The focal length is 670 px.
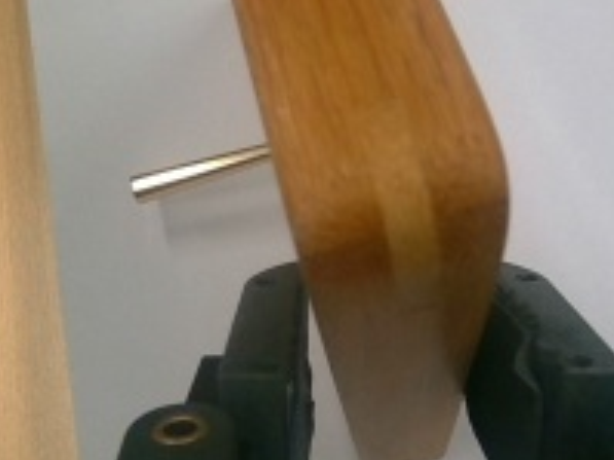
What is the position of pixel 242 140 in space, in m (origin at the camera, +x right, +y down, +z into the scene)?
(-0.019, -0.027, 0.205)

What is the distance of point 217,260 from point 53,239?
4.8 cm

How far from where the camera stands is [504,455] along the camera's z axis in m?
0.082

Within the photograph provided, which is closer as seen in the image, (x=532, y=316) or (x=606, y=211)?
(x=532, y=316)

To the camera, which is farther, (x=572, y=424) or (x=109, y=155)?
(x=109, y=155)

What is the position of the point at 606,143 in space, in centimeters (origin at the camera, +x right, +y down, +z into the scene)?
(9.3, -2.7, 20.6)

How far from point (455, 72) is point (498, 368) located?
4.1cm

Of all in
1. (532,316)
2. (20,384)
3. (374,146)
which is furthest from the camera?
(20,384)

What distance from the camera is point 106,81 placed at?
218 mm

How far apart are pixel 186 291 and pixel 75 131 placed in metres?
0.067

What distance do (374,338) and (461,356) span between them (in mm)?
17

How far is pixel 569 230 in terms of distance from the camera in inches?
7.50

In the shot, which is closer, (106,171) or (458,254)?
(458,254)

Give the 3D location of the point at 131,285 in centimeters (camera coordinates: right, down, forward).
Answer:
(-4.7, 1.5, 18.2)

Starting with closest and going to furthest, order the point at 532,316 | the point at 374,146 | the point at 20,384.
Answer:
the point at 374,146, the point at 532,316, the point at 20,384

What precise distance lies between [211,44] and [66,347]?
0.108 m

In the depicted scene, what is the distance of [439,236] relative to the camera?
6.1cm

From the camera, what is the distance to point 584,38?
0.227m

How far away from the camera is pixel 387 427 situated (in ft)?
0.356

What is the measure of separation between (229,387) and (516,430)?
35mm

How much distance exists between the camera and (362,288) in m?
0.066

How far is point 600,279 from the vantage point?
0.183 metres

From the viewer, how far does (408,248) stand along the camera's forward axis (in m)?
0.062
